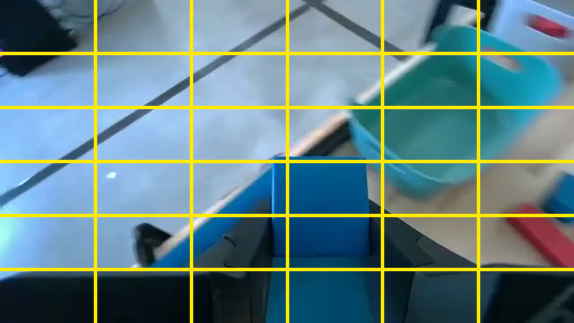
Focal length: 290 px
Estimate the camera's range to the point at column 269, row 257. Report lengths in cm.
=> 8.9 cm.
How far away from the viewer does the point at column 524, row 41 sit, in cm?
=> 38.5 cm.
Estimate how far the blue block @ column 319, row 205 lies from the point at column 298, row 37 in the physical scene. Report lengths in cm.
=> 184.5 cm.
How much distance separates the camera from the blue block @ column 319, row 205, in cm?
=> 8.8 cm.
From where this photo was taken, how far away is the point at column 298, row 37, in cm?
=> 175.8 cm.
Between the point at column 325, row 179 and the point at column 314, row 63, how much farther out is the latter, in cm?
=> 153.6 cm.
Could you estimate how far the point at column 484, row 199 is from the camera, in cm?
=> 32.5 cm.
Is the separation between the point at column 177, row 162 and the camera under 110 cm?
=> Nope.
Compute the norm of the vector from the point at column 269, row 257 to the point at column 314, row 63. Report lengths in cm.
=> 165.4 cm.
